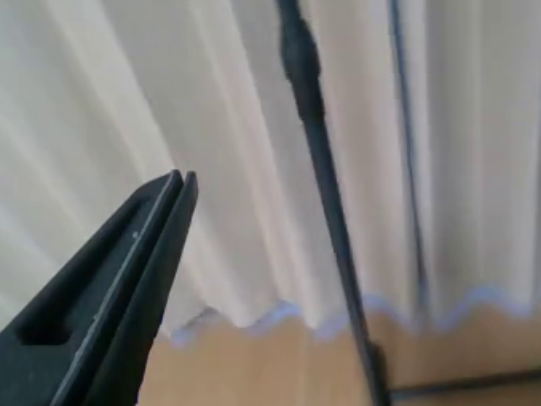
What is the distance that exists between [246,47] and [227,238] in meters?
0.448

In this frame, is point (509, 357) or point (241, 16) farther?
point (509, 357)

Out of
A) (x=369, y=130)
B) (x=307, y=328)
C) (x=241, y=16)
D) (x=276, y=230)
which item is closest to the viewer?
(x=241, y=16)

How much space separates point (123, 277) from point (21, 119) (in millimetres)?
865

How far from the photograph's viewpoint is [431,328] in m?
1.176

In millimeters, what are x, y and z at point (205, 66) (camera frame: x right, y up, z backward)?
(-100, 215, -850)

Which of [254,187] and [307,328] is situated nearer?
[254,187]

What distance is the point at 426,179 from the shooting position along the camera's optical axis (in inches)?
34.75

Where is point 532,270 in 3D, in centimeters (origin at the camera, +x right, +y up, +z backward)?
(53.8, -14.0, -101.9)

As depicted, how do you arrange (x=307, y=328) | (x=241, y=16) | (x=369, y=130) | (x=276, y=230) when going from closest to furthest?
1. (x=241, y=16)
2. (x=369, y=130)
3. (x=276, y=230)
4. (x=307, y=328)

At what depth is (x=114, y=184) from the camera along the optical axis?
3.431 ft

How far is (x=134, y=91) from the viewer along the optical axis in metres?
0.840

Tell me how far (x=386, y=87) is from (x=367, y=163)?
18.2 cm

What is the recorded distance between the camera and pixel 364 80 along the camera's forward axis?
2.633 feet

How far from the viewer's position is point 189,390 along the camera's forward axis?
1271 mm

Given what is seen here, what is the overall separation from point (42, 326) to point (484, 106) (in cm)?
83.4

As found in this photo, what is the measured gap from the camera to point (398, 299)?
1.177 m

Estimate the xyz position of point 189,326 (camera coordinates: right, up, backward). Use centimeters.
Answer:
(-20.5, -31.8, -139.1)

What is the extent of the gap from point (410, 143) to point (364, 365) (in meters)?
0.369

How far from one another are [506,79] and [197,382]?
3.167ft

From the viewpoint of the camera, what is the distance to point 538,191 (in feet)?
2.886

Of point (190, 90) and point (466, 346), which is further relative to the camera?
point (466, 346)

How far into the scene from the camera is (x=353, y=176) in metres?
0.982
